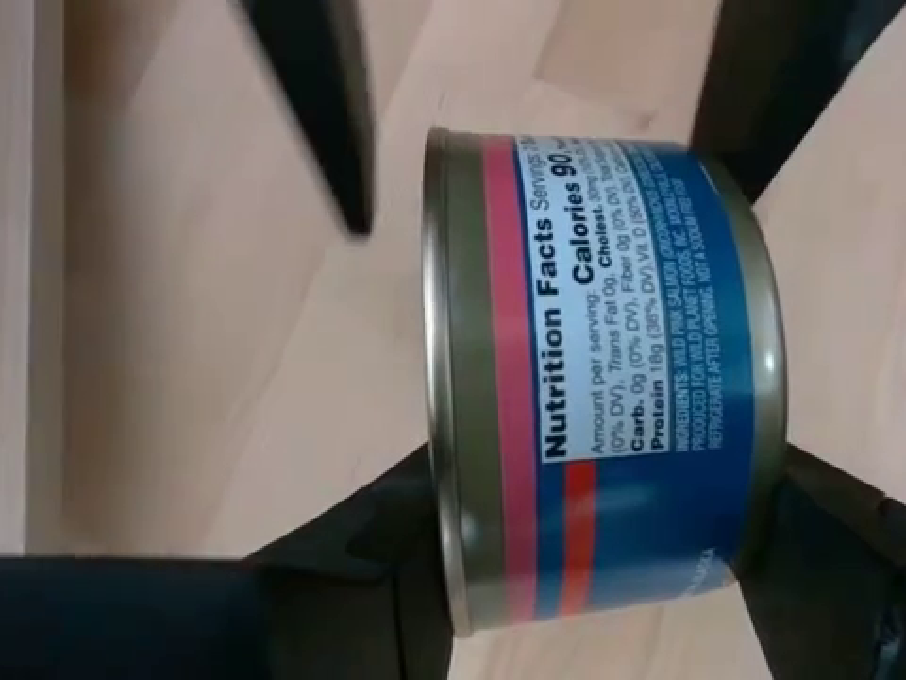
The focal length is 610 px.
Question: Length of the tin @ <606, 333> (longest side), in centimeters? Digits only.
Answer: 6.8

